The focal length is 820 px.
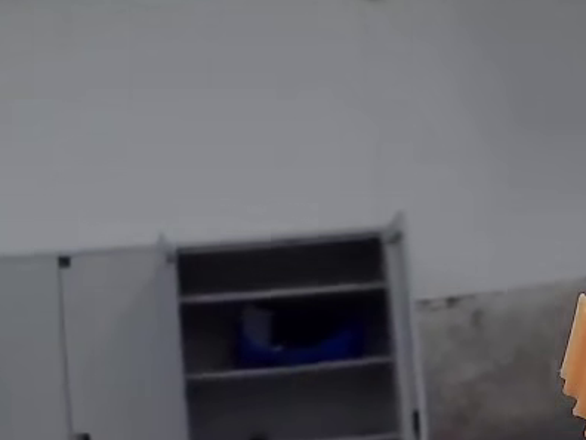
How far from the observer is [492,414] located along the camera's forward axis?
4.00 meters

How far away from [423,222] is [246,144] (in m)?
0.96

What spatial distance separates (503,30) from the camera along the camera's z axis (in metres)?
4.19

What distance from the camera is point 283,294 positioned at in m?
3.79

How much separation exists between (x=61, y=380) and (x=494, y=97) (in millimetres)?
2580

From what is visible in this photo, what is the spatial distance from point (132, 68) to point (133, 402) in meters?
1.69

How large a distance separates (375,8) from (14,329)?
244.8 cm

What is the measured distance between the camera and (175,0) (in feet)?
13.60

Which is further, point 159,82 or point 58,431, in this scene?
point 159,82

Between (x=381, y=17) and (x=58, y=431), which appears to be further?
(x=381, y=17)

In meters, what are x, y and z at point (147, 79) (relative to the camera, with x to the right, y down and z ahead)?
(-0.738, -0.710, 4.050)

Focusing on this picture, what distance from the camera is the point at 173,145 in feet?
13.07

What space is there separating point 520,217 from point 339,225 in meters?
0.94

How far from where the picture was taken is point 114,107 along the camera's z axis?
4014 millimetres

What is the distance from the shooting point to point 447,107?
4.10 m

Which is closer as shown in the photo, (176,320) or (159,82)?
(176,320)

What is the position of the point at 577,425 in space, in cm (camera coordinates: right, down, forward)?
(153.3, 111.5, 399.3)

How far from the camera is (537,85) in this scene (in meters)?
4.14

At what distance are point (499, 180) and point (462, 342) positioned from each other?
2.796 ft

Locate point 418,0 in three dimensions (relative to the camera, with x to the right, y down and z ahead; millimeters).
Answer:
(676, -1166, 4201)

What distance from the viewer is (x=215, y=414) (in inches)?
149.81
